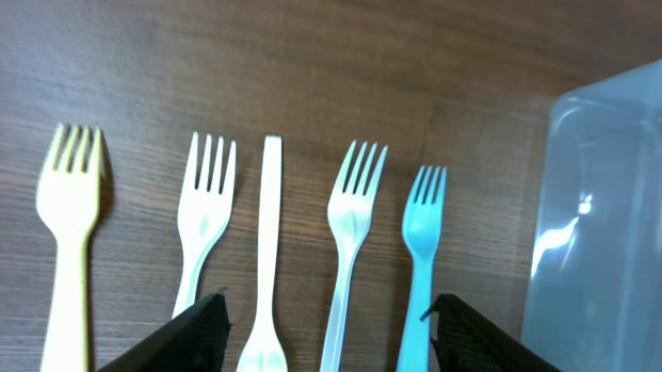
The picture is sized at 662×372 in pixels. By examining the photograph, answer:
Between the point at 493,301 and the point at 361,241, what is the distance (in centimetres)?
10.4

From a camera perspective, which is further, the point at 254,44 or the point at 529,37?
the point at 529,37

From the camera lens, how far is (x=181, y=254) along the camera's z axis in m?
0.187

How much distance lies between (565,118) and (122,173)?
0.921 ft

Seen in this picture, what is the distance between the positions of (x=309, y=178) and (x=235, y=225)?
0.162 ft

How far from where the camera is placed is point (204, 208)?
18.6 cm

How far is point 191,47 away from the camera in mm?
187

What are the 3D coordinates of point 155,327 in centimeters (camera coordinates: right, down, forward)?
(-9.4, 7.6, 18.5)

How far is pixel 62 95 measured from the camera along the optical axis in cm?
17.4

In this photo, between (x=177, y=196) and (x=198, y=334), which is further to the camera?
(x=177, y=196)

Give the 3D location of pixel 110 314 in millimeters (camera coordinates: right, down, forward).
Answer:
(-115, 67, 180)

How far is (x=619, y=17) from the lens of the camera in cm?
24.9

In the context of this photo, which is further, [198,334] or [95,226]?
[95,226]

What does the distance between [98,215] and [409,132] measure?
0.179m

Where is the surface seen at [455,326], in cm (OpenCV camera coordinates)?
(2.9, 3.3, 8.1)

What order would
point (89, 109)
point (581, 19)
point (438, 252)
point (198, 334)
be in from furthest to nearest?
1. point (581, 19)
2. point (438, 252)
3. point (89, 109)
4. point (198, 334)

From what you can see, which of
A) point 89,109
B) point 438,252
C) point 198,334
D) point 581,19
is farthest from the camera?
point 581,19

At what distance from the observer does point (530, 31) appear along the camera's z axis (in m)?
0.233

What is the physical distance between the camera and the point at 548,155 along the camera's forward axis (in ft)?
0.774

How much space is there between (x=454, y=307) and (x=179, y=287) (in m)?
0.155

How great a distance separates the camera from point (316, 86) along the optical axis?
0.202 m

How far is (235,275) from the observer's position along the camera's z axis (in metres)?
0.193
